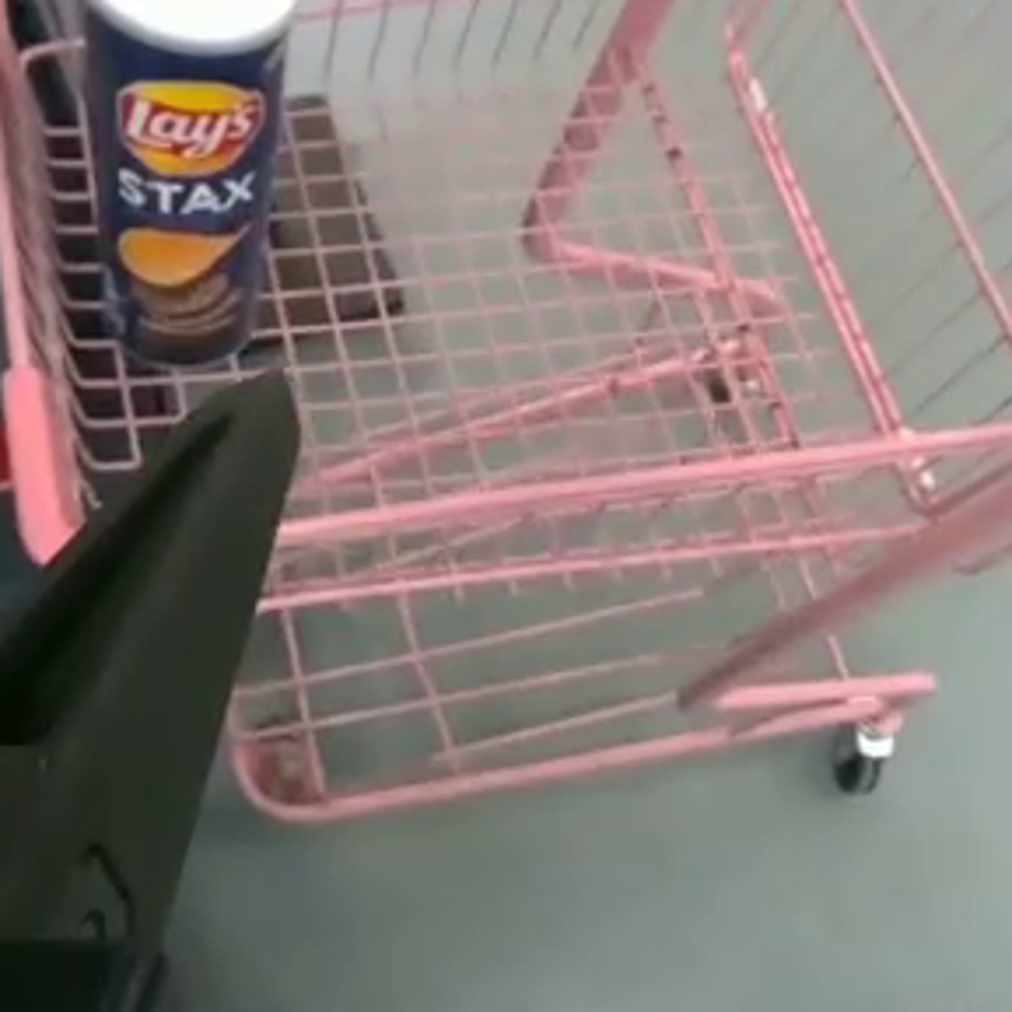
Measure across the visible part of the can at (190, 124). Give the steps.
Real size ~ 6.5 cm
Endpoints: (90, 133), (279, 117)
Apparent size = sqrt((279 - 90)**2 + (133 - 117)**2) = 190 px
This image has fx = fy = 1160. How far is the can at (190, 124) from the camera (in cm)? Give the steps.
Depth = focal length * real size / apparent size = 1160 * 6.5 / 190 = 39.7 cm
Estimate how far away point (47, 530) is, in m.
0.374
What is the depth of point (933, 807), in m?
1.137
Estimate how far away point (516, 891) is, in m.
1.039
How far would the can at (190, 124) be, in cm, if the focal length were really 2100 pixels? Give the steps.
Depth = focal length * real size / apparent size = 2100 * 6.5 / 190 = 71.8 cm
